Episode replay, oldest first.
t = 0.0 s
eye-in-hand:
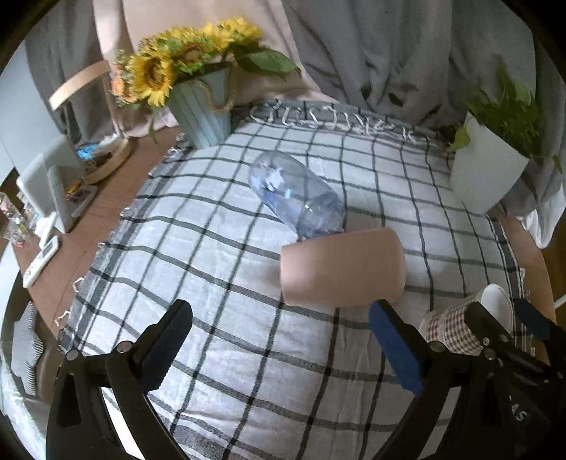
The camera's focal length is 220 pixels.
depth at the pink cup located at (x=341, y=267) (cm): 17.3
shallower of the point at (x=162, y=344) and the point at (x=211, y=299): point at (x=162, y=344)
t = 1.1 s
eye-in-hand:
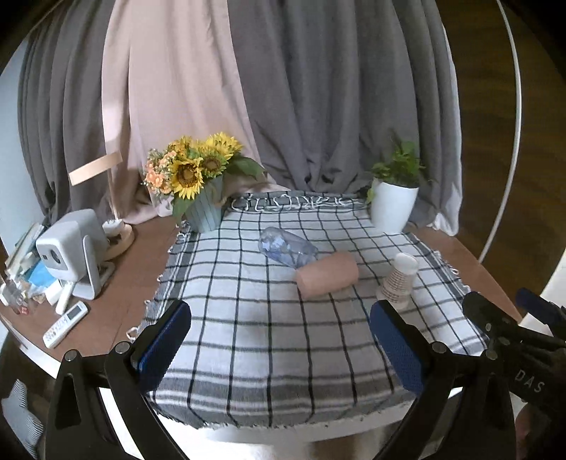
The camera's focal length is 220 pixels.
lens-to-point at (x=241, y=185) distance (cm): 70.3
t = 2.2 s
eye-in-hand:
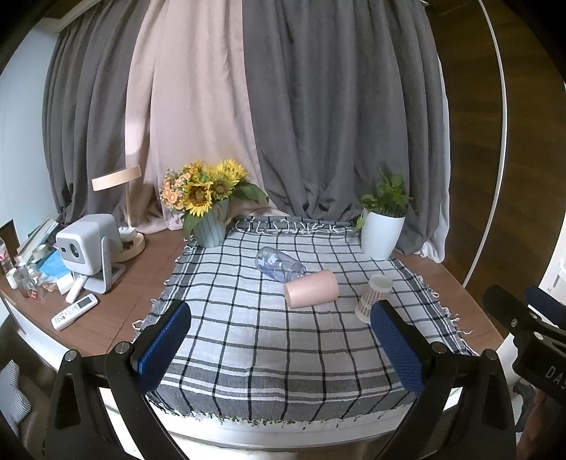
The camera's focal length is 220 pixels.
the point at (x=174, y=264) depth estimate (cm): 59.9
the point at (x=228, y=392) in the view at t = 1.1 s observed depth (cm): 24.9
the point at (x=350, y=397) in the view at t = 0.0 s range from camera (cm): 15.7
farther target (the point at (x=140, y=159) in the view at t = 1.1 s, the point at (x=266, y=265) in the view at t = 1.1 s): point at (x=140, y=159) in the view at t = 1.1 s
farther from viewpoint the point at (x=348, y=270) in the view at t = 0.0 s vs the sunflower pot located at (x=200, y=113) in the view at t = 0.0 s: sunflower pot located at (x=200, y=113) in the view at t = 0.0 s
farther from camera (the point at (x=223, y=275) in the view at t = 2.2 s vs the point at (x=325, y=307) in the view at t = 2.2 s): point at (x=223, y=275) in the view at t = 2.2 s
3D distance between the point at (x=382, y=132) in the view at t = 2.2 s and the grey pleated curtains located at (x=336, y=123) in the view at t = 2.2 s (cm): 15.8
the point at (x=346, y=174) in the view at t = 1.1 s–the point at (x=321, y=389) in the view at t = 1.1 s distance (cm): 60.5
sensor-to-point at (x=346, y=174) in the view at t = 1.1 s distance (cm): 65.7
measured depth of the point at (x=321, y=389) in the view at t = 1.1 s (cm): 25.2
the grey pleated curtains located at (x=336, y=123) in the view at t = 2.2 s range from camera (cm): 61.7
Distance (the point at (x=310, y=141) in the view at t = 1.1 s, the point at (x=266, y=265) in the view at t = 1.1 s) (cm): 40.5
